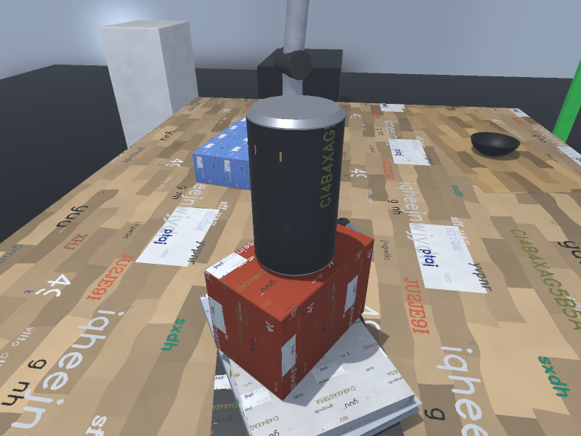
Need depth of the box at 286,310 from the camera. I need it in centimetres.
25.7

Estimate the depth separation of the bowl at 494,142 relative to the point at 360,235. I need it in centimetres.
51.5

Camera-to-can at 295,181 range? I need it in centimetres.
24.0

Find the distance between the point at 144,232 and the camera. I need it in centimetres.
56.6

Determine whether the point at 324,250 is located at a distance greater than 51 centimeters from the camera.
No

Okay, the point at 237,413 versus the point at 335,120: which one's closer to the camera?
point at 335,120

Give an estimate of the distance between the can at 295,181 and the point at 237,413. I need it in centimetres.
20.7

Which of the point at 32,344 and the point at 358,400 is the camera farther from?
point at 32,344

